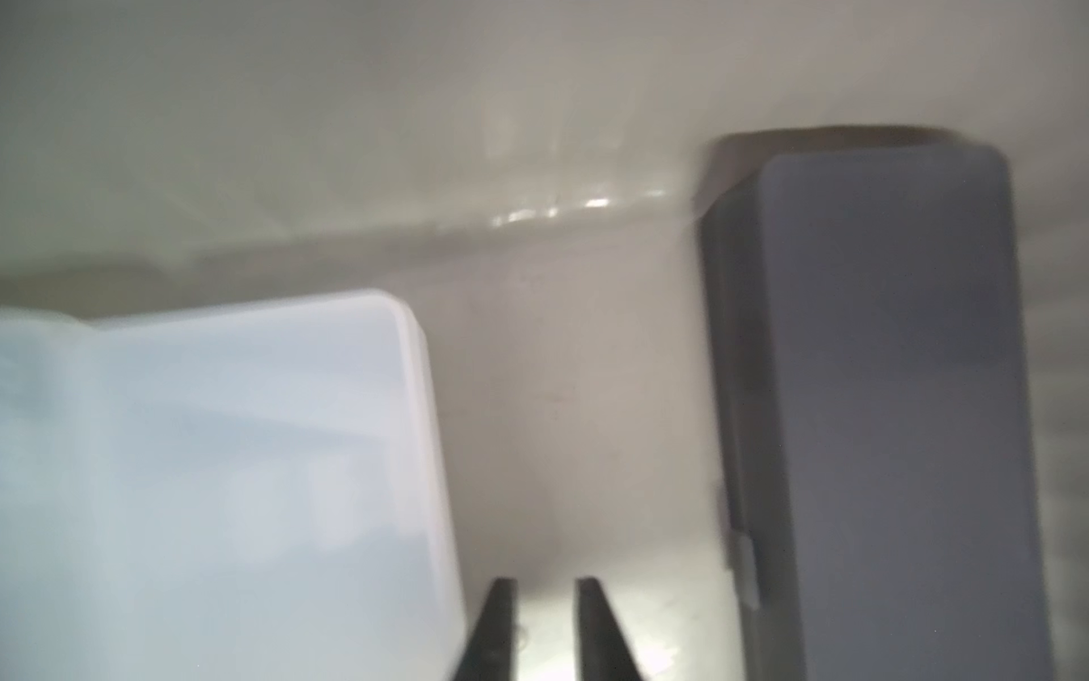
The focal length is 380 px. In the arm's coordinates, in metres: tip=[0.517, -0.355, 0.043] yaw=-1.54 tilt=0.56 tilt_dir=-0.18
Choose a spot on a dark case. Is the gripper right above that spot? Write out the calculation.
Dark case: pixel (883, 383)
Where the gripper would land: (541, 562)
Offset right in the picture ≈ 0.092 m
Offset up in the picture ≈ 0.044 m
Picture right, in the arm's axes = (cos(yaw), sin(yaw)) = (cos(-1.54), sin(-1.54)) = (0.031, -1.000)
Picture up, in the arm's axes = (-sin(yaw), cos(yaw)) = (1.000, 0.031)
Move = offset right * picture right + offset up * picture up = 0.092 * (0.031, -1.000) + 0.044 * (1.000, 0.031) = (0.047, -0.091) m
Target = tip + move = (0.517, -0.355) + (0.047, -0.091) = (0.564, -0.446) m
Length of the move = sqrt(0.047^2 + (-0.091)^2) = 0.102 m
Lined up (within 0.02 m)? 0.102 >= 0.02, so no
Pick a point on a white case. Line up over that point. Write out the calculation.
White case: pixel (224, 473)
Where the gripper would land: (541, 562)
Offset right in the picture ≈ -0.073 m
Offset up in the picture ≈ 0.026 m
Picture right, in the arm's axes = (cos(yaw), sin(yaw)) = (cos(-1.54), sin(-1.54)) = (0.031, -1.000)
Picture up, in the arm's axes = (-sin(yaw), cos(yaw)) = (1.000, 0.031)
Move = offset right * picture right + offset up * picture up = -0.073 * (0.031, -1.000) + 0.026 * (1.000, 0.031) = (0.024, 0.074) m
Target = tip + move = (0.517, -0.355) + (0.024, 0.074) = (0.541, -0.281) m
Length of the move = sqrt(0.024^2 + 0.074^2) = 0.078 m
Lined up before moving (within 0.02 m)? 0.078 >= 0.02, so no
